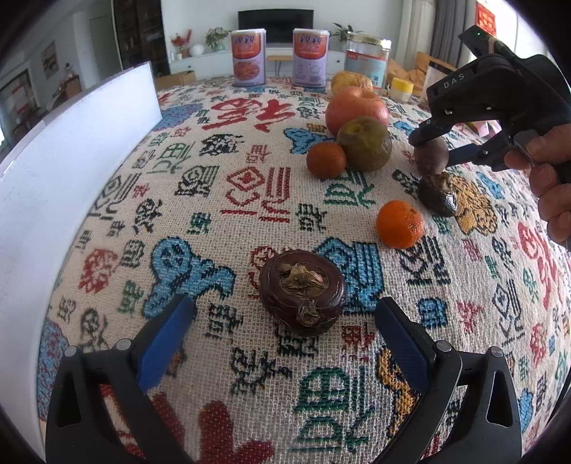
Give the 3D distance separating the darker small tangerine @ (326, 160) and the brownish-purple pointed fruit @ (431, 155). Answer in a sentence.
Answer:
A string stretched from the darker small tangerine @ (326, 160) to the brownish-purple pointed fruit @ (431, 155) would measure 11.1 centimeters.
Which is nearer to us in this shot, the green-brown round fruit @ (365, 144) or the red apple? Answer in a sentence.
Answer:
Between the green-brown round fruit @ (365, 144) and the red apple, the one closer to the camera is the green-brown round fruit.
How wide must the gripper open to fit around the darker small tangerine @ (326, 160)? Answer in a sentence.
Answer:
From the image, the width of the darker small tangerine @ (326, 160) is estimated at 3.2 centimeters.
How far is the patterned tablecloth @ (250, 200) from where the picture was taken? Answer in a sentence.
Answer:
Along the camera's viewing axis, the patterned tablecloth is 16.0 centimeters out.
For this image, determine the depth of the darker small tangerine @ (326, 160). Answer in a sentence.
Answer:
From the viewpoint of this photo, the darker small tangerine @ (326, 160) is 16.0 centimeters away.
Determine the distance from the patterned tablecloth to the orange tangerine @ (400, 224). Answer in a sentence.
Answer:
The real-world distance between the patterned tablecloth and the orange tangerine @ (400, 224) is approximately 10.5 centimeters.
